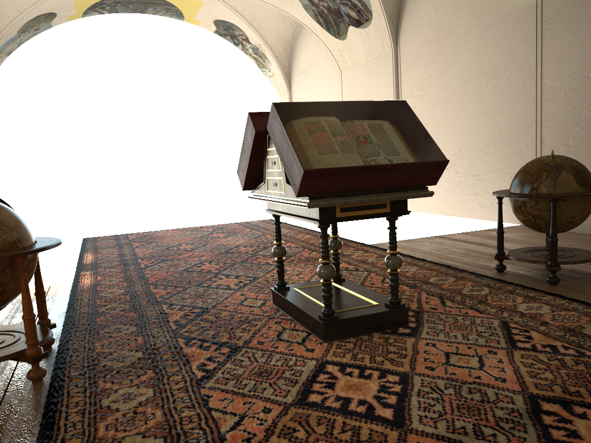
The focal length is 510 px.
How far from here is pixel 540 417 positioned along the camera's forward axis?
110 inches

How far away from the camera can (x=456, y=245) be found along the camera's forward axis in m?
8.22

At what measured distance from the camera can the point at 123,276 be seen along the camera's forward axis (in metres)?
7.29

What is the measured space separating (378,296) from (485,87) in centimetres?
745

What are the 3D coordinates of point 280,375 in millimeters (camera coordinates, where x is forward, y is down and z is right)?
(3561, 1003, -106)

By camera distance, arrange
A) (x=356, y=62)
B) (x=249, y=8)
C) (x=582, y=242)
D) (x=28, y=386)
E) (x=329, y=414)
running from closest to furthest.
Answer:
(x=329, y=414), (x=28, y=386), (x=582, y=242), (x=356, y=62), (x=249, y=8)

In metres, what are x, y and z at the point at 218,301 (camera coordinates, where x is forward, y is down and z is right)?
(5.60, 0.77, -0.84)

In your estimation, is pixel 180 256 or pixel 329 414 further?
pixel 180 256

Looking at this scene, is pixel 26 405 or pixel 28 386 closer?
pixel 26 405

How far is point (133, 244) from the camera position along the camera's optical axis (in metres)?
10.4

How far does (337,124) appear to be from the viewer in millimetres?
4073

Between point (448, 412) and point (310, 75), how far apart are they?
56.2ft

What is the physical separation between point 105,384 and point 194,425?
1.00m

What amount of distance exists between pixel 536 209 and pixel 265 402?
157 inches

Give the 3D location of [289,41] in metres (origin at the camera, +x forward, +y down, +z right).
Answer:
(19.54, -7.26, -0.23)

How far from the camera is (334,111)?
13.7 ft

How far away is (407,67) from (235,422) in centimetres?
1177

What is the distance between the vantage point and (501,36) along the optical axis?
9.95 metres

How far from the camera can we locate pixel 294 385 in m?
3.41

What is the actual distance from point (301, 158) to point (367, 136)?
66 centimetres

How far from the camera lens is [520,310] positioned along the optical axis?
15.3 ft

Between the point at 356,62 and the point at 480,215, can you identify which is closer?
the point at 480,215

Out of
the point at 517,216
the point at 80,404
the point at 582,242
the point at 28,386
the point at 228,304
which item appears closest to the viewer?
the point at 80,404
